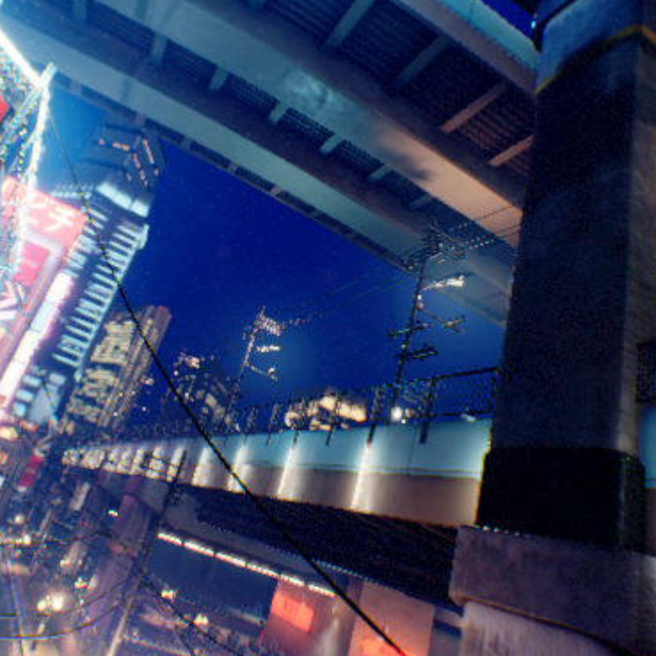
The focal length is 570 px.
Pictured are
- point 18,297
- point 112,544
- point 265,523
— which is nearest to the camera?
point 265,523

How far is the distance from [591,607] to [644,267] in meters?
6.69

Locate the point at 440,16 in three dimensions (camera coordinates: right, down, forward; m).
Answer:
(3.85, -10.87, 19.16)

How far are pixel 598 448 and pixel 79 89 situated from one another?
89.1ft

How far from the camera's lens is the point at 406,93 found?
867 inches

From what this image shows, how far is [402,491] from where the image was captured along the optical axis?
16231 mm

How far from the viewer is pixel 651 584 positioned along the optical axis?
9663 mm

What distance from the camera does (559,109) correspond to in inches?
627

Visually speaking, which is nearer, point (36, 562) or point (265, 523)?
point (265, 523)

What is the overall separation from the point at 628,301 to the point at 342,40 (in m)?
13.9

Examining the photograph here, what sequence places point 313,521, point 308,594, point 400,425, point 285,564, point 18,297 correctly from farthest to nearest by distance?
1. point 18,297
2. point 308,594
3. point 285,564
4. point 313,521
5. point 400,425

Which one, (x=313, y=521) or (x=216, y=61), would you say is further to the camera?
(x=313, y=521)

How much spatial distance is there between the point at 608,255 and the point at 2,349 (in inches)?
2174

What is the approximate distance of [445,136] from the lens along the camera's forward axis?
23.2 metres

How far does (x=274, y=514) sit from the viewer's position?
28727 millimetres

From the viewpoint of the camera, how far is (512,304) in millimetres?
14428

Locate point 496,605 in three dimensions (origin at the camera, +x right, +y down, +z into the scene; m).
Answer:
(3.00, 4.98, 11.50)

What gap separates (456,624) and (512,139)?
3765cm

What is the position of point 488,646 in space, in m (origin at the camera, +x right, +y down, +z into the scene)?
(2.78, 5.63, 11.38)

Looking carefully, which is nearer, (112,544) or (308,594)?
(112,544)

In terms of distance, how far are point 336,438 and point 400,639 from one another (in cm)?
2971

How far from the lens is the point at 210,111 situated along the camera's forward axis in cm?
2406

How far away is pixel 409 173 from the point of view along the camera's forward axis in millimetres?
24184
